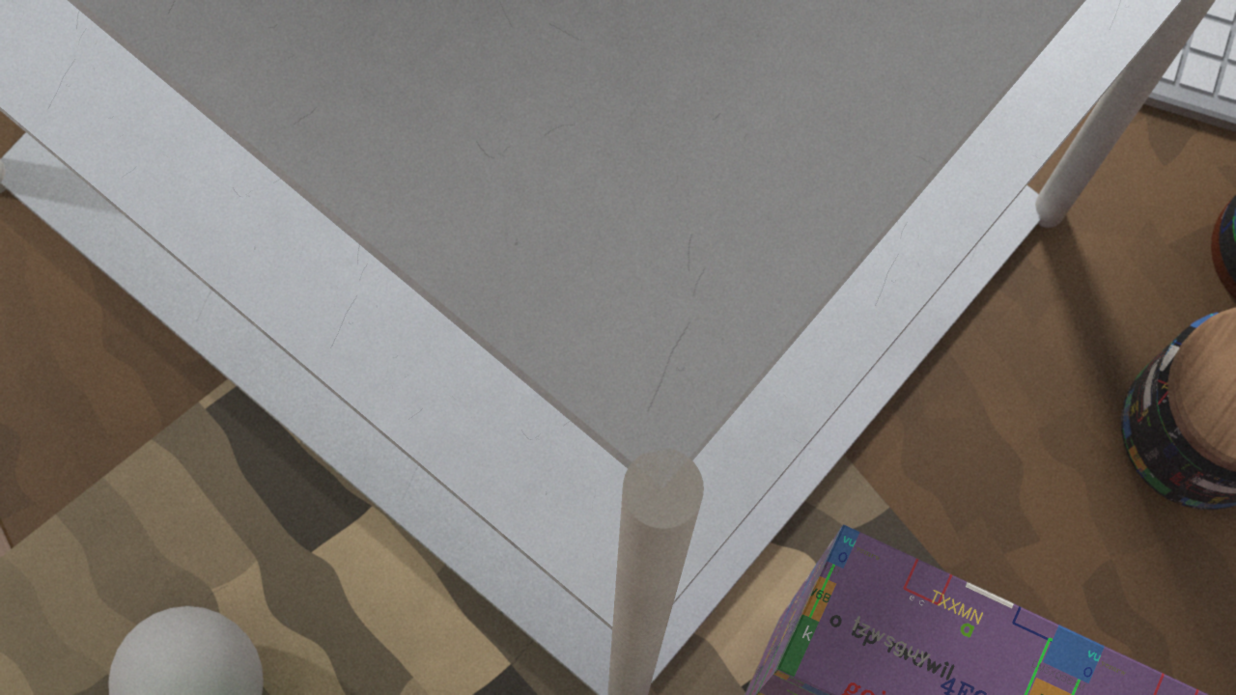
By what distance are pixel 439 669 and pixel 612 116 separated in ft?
2.052

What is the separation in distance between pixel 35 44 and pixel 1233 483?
536 millimetres

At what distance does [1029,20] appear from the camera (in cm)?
48.1

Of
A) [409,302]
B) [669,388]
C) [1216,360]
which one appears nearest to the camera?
[669,388]

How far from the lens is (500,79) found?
1.565 feet

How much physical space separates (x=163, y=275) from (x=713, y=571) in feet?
0.953

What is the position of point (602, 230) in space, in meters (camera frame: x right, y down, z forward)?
(-0.003, -0.024, 0.470)

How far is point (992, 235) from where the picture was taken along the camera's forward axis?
1.103 meters

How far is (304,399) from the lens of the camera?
3.549 ft

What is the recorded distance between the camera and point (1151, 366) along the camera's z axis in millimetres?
1051

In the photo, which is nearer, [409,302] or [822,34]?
[822,34]

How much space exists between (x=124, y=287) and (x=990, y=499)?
0.415 meters

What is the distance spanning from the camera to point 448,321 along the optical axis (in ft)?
2.553

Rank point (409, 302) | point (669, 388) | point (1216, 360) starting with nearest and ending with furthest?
point (669, 388) < point (409, 302) < point (1216, 360)

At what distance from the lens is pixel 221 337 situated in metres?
1.088

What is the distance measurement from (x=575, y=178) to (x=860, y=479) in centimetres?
63.3

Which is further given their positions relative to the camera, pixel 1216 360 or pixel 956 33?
pixel 1216 360

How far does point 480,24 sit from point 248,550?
63.4 cm

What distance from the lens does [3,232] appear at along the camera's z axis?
1.110 meters

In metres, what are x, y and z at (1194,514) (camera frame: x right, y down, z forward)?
(0.267, 0.078, 1.085)

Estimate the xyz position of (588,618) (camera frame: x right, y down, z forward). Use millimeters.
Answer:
(-13, 123, 1060)

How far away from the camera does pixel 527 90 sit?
1.563 ft
